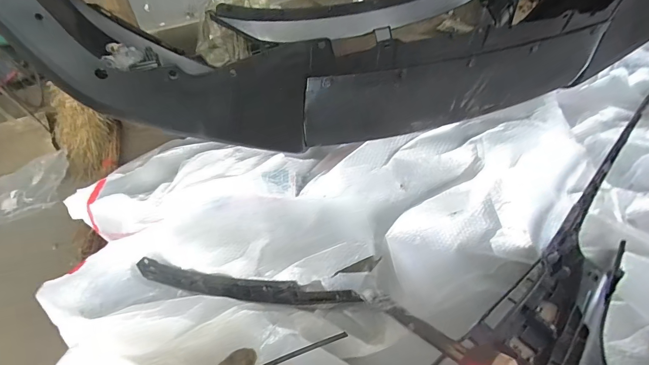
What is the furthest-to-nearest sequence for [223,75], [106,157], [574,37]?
[106,157], [574,37], [223,75]

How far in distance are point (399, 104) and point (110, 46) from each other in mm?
632

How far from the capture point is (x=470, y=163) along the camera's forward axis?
2.943ft

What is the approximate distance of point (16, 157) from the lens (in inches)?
51.80

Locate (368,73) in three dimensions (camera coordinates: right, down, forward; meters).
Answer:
(0.095, -0.235, 0.748)

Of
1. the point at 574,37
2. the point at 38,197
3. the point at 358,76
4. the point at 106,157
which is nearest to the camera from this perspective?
the point at 358,76

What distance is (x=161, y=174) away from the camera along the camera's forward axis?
109.6cm

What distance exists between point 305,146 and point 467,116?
1.514 ft

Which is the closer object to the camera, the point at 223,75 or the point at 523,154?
the point at 223,75

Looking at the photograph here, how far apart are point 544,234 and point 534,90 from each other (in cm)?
39.6

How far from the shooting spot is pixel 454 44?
2.475 ft

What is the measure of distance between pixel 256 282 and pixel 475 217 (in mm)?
589

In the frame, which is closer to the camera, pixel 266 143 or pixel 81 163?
pixel 266 143

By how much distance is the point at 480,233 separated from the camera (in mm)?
908

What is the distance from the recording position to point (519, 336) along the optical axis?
683 mm

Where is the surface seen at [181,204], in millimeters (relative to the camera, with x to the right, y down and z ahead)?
(-403, 63, 979)

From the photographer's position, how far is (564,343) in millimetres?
683

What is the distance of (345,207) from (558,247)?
546 millimetres

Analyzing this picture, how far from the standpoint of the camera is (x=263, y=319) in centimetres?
77.9

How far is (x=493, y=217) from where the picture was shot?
0.90m

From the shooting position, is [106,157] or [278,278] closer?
[278,278]

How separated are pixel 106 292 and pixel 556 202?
1237 mm

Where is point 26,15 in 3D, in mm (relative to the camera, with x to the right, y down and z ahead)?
(-431, -241, 503)
